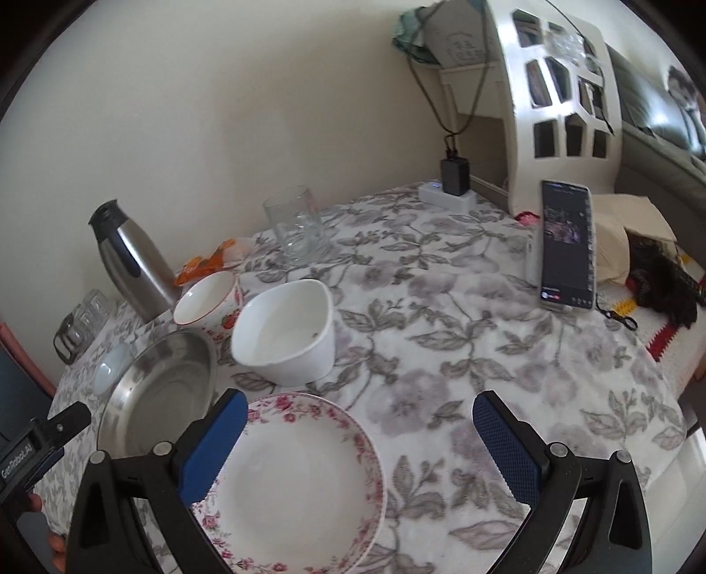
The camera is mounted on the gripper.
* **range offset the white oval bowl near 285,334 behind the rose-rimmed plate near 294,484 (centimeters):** 13.2
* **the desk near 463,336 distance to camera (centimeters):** 26.6
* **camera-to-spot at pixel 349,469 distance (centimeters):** 19.5
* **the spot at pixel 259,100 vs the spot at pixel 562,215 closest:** spot at pixel 562,215
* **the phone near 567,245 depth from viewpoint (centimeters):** 23.9
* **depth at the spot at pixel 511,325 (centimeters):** 25.7
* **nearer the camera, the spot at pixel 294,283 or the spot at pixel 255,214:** spot at pixel 294,283
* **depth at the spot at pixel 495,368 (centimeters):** 23.0
